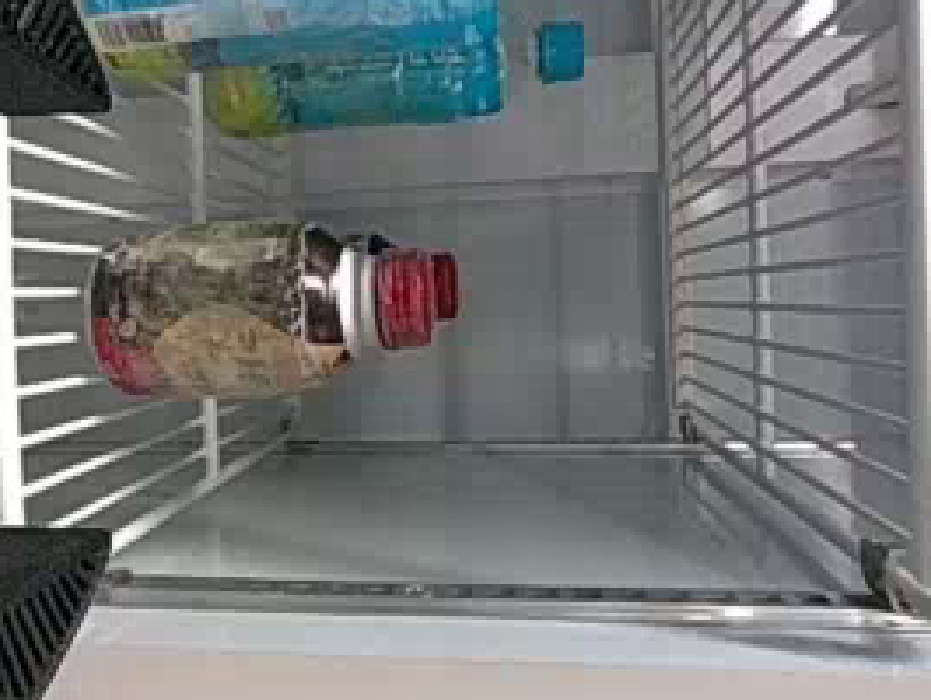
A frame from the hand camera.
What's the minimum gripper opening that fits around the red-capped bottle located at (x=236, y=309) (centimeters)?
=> Around 6.5 centimeters
